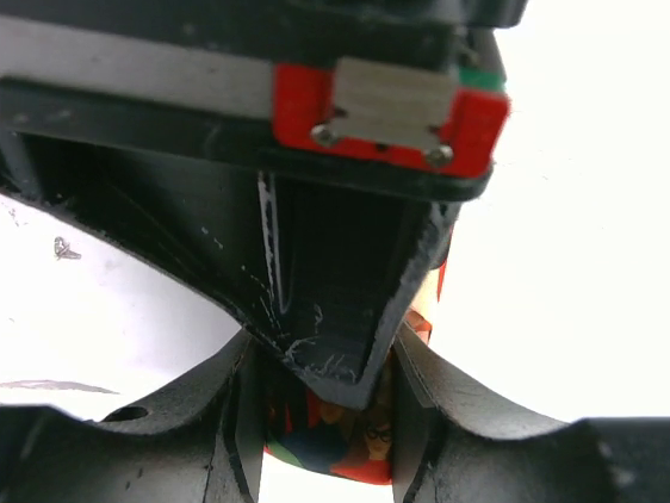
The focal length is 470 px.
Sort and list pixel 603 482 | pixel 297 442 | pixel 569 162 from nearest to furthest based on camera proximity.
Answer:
pixel 603 482, pixel 297 442, pixel 569 162

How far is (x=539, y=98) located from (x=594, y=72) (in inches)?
0.63

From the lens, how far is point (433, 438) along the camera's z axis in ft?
0.242

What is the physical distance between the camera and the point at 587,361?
158mm

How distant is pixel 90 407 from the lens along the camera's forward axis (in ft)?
0.566

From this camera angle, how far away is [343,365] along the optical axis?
97mm

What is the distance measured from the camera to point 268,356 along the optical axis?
0.399 ft

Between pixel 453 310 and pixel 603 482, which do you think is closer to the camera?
pixel 603 482

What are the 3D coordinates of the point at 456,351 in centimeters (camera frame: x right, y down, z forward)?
(4.1, 3.4, 15.9)

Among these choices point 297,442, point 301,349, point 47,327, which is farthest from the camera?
point 47,327

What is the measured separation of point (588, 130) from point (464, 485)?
0.386 ft

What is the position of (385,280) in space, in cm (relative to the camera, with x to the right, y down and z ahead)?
(0.8, 0.5, 7.3)

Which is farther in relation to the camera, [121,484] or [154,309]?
[154,309]

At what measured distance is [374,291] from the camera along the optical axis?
77mm

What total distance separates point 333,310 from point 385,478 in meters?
0.062

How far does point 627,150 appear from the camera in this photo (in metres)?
0.138

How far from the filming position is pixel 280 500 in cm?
18.1

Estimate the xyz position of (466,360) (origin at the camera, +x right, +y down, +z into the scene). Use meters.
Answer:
(0.045, 0.038, 0.160)

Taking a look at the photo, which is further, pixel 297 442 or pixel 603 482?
pixel 297 442

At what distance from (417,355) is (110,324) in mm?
113

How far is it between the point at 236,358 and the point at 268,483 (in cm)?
10.1

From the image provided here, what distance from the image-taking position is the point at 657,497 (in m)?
0.030

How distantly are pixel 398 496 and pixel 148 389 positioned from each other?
0.334 ft
